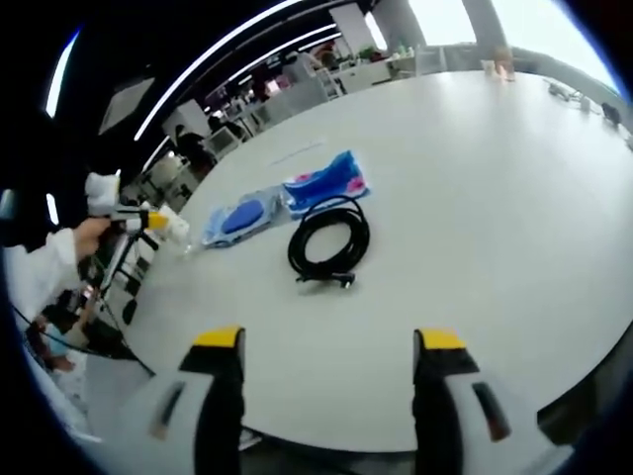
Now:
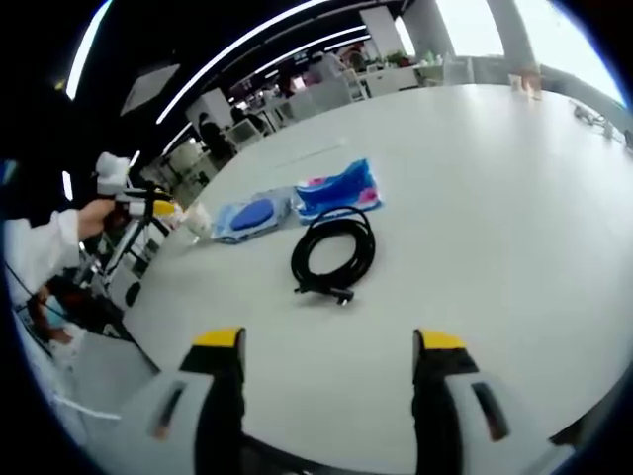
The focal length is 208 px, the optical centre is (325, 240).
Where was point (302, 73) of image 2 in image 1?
[275, 76]
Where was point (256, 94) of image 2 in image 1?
[231, 101]
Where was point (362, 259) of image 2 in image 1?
[358, 244]
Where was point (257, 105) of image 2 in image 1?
[233, 112]
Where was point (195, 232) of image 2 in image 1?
[186, 241]
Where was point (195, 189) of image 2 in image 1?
[178, 202]
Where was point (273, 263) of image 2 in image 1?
[270, 259]
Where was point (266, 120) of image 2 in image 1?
[243, 126]
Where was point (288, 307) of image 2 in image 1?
[289, 297]
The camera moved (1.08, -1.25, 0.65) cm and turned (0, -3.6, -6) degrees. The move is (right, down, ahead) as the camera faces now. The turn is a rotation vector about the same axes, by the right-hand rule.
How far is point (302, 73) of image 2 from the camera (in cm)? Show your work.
In image 1: (275, 76)
Lens distortion: too large to triangulate
Depth ≈ 248.3 cm
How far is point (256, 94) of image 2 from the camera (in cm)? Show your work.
In image 1: (231, 101)
Lens distortion: too large to triangulate
Depth ≈ 287.5 cm
